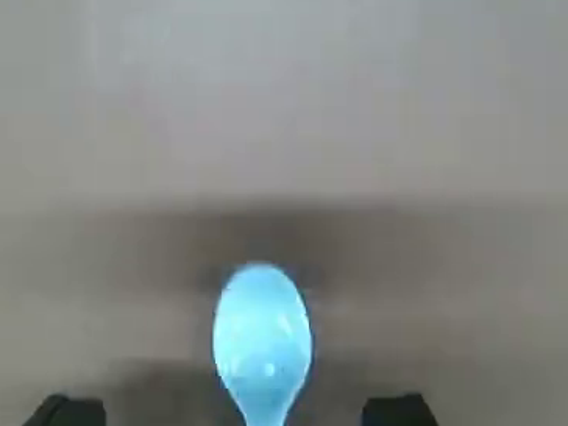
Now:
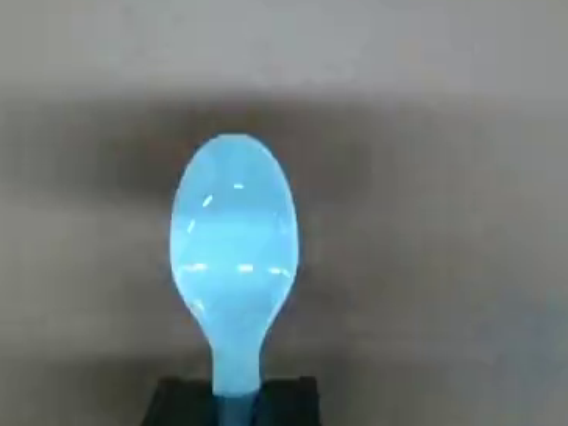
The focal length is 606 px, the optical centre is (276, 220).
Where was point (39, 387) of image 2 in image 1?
out of view
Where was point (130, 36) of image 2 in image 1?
out of view
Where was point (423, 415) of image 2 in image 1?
out of view
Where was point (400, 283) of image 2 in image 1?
out of view
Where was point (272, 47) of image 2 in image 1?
out of view
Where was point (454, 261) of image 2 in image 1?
out of view
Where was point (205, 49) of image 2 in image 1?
out of view
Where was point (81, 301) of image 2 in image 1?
out of view
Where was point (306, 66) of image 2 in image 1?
out of view
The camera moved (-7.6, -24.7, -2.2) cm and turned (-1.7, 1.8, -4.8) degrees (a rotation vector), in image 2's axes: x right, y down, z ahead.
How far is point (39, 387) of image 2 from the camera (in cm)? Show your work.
In image 1: out of view, so can't triangulate
Depth by eye ≈ 18.8 cm
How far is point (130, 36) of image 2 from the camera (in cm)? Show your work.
In image 1: out of view, so can't triangulate
Depth by eye ≈ 16.8 cm
